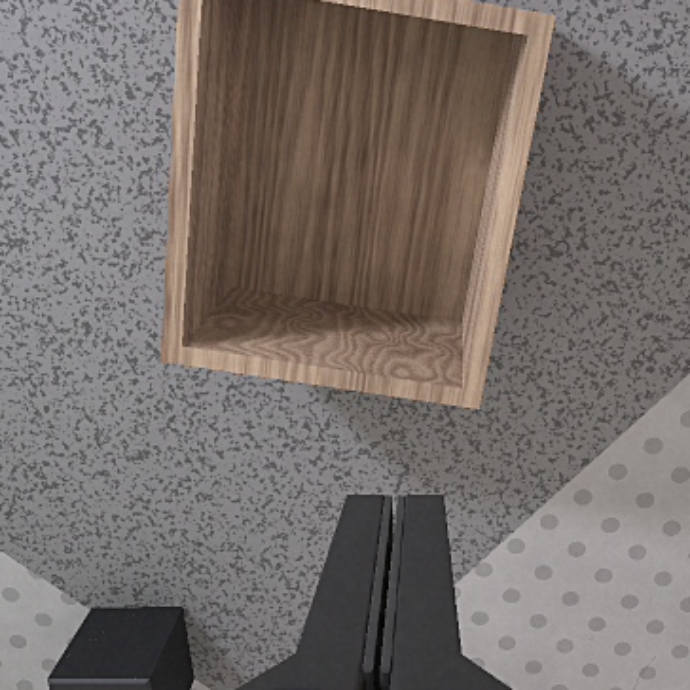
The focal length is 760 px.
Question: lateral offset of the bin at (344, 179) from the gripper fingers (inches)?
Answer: left 1.2 in

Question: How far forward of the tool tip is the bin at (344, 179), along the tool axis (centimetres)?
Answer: around 18.7 cm

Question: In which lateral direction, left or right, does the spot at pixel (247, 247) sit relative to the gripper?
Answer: left

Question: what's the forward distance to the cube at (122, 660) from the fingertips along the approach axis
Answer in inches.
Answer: around 6.3 in

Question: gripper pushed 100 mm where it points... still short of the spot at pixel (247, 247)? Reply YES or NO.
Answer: YES

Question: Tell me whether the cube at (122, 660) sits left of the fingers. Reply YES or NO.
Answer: YES

